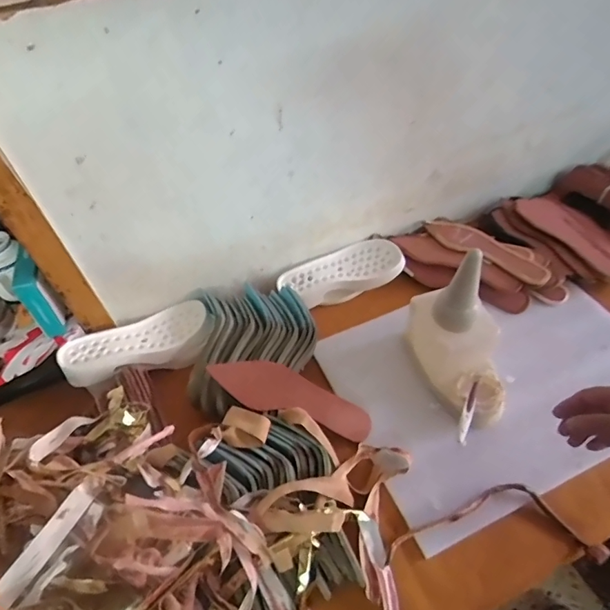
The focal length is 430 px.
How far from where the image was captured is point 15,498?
47.6cm

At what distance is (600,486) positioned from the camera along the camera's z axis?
1.874 feet

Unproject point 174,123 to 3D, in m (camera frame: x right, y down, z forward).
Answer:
(-0.183, -0.255, 0.597)

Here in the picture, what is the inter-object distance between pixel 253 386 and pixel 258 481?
0.15m

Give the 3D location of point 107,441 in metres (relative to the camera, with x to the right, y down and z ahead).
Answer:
(-0.262, 0.181, 0.565)

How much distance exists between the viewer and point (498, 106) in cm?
94.2

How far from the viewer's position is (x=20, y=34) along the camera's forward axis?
18.05 inches

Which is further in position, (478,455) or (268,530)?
(478,455)

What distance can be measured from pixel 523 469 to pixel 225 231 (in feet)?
1.96

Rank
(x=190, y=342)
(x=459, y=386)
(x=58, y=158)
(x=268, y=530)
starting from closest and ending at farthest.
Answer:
1. (x=268, y=530)
2. (x=58, y=158)
3. (x=459, y=386)
4. (x=190, y=342)

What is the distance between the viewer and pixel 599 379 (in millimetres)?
699

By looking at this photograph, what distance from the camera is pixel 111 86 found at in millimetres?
534

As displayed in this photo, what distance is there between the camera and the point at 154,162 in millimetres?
622

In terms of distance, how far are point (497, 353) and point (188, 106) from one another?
2.017 feet

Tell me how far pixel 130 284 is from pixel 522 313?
2.292 ft

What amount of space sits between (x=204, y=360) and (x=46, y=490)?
10.75 inches

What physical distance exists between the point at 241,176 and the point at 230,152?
0.04 metres

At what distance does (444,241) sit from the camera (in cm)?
87.4

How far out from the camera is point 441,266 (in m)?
0.84

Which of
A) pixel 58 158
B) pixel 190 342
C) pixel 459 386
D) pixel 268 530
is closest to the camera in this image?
pixel 268 530

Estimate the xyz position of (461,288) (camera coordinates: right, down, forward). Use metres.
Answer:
(0.218, -0.023, 0.593)

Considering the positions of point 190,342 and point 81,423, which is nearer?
point 81,423

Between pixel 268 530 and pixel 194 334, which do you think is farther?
pixel 194 334
